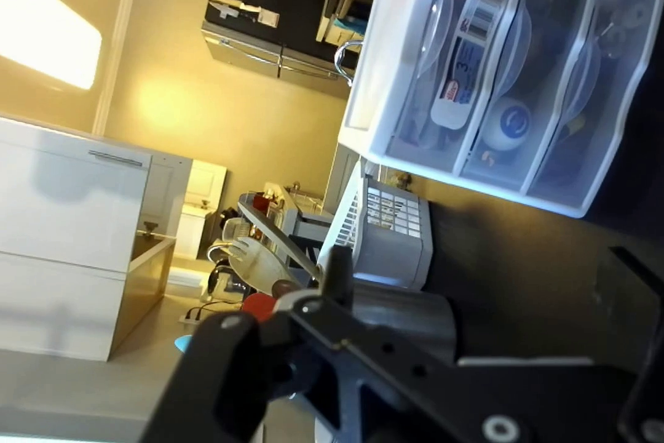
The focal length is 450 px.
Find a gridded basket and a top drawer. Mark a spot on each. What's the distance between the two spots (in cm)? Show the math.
Gridded basket: pixel (380, 225), depth ≈ 60.9 cm
Top drawer: pixel (72, 179), depth ≈ 146.8 cm
Offset across the image ≈ 103.7 cm
Depth offset = 146.8 - 60.9 = 85.9 cm
Straight-line distance = sqrt(offset across the image^2 + depth offset^2) = sqrt(103.7^2 + 85.9^2) = 134.7 cm
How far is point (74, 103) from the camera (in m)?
3.146
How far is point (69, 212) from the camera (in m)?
1.480
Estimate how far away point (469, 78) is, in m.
0.293
